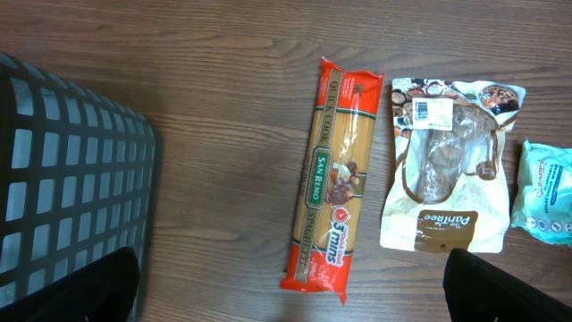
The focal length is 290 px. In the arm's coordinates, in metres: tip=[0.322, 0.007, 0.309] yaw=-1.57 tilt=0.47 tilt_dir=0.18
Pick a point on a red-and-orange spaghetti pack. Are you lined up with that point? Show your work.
Red-and-orange spaghetti pack: pixel (336, 162)
Where the gripper would land: (306, 188)
Error right in the picture: about 0.038 m
Error up in the picture: about 0.035 m
Picture right, in the arm's axes = (cos(yaw), sin(yaw)) = (cos(-1.57), sin(-1.57)) = (0.001, -1.000)
Picture up, in the arm's axes = (-sin(yaw), cos(yaw)) = (1.000, 0.001)
Move = error right * picture right + error up * picture up = 0.038 * (0.001, -1.000) + 0.035 * (1.000, 0.001) = (0.035, -0.038) m
Target = tip + move = (0.322, 0.007) + (0.035, -0.038) = (0.357, -0.031) m
Length of the move = sqrt(0.035^2 + (-0.038)^2) = 0.052 m
Lined up (within 0.02 m)? 0.052 >= 0.02, so no
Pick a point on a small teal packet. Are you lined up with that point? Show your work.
Small teal packet: pixel (542, 201)
Where the gripper would land: (306, 188)
Error right in the picture: about 0.293 m
Error up in the picture: about -0.011 m
Picture right, in the arm's axes = (cos(yaw), sin(yaw)) = (cos(-1.57), sin(-1.57)) = (0.001, -1.000)
Picture up, in the arm's axes = (-sin(yaw), cos(yaw)) = (1.000, 0.001)
Move = error right * picture right + error up * picture up = 0.293 * (0.001, -1.000) + (-0.011) * (1.000, 0.001) = (-0.011, -0.293) m
Target = tip + move = (0.322, 0.007) + (-0.011, -0.293) = (0.311, -0.286) m
Length of the move = sqrt((-0.011)^2 + (-0.293)^2) = 0.293 m
Lined up (within 0.02 m)? 0.293 >= 0.02, so no
